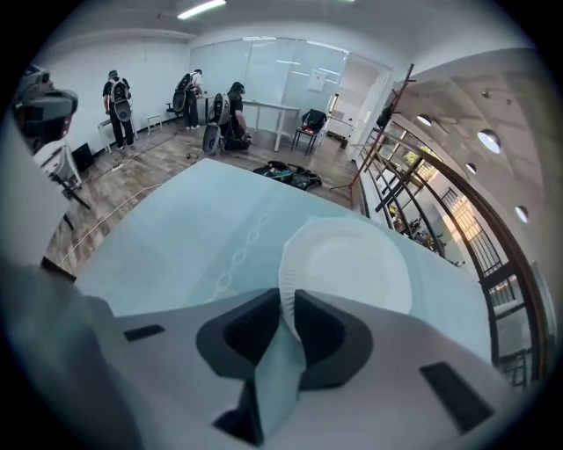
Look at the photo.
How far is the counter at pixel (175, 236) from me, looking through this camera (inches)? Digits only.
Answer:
5.1
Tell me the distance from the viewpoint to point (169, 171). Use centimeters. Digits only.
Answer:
128.4
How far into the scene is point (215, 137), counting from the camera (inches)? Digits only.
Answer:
61.8
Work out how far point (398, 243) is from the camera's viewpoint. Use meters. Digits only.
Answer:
0.209
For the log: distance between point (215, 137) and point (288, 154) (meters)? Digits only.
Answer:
1.243
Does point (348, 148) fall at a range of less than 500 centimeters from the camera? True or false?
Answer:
True.
